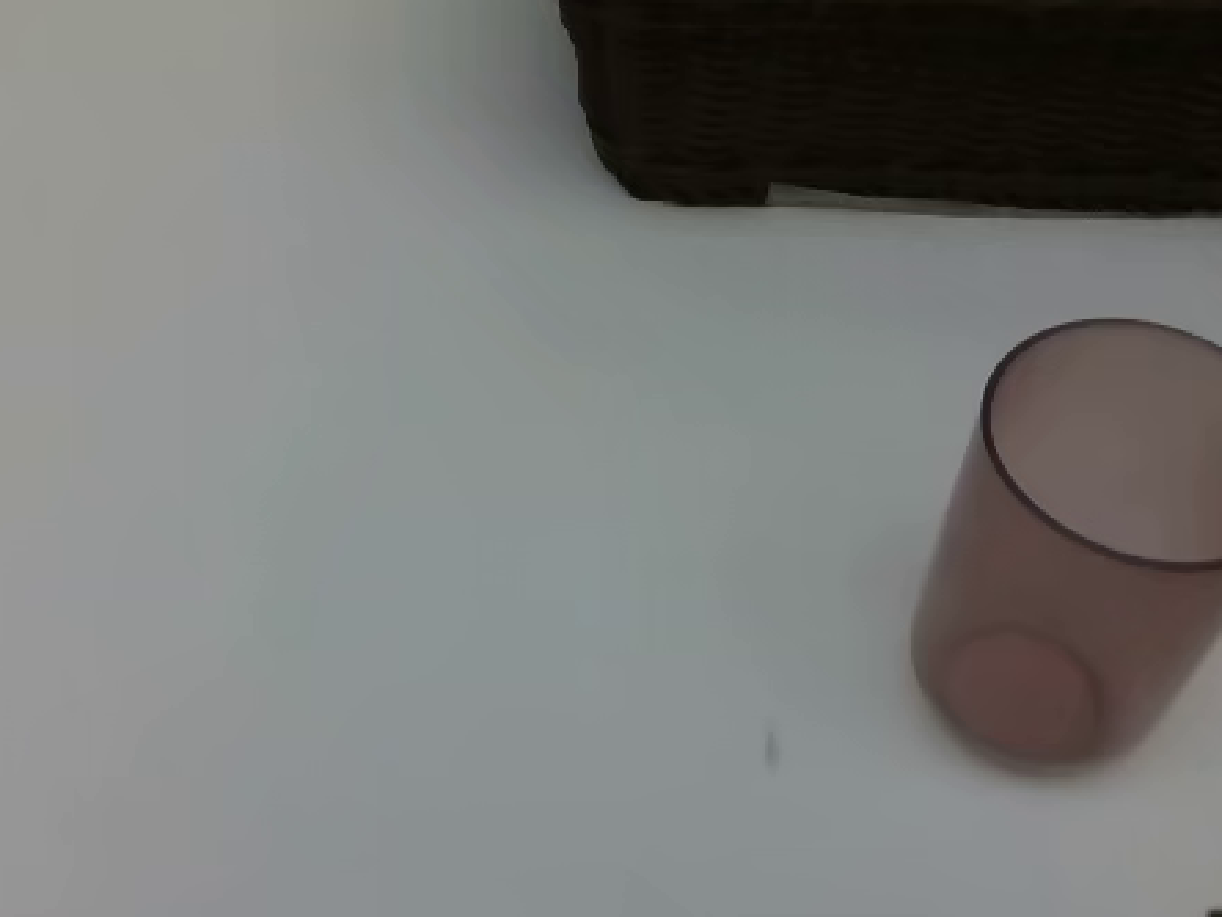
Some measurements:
The estimated length of the mauve cup at column 1135, row 472 is 113 millimetres.
Measured in 3D, the distance from the brown basket at column 854, row 45 to the mauve cup at column 1135, row 472 is 158 millimetres.
The mauve cup at column 1135, row 472 measures 68 millimetres across.
